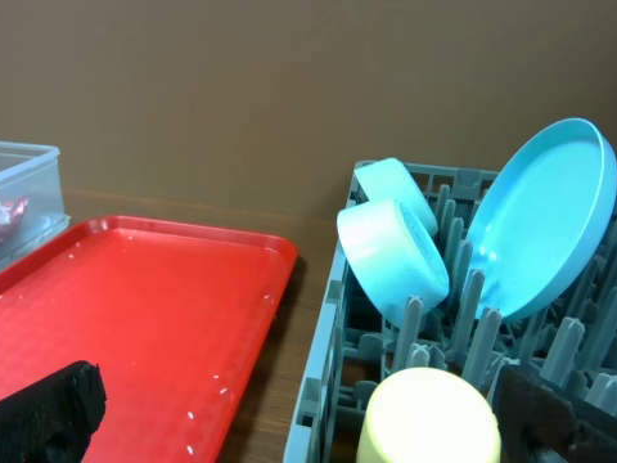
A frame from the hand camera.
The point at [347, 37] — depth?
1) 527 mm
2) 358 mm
1)
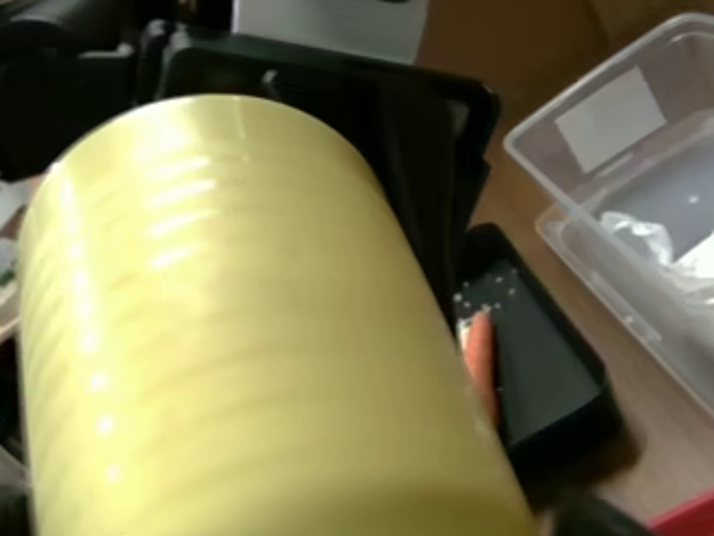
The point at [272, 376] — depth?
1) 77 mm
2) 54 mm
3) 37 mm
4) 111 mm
1)
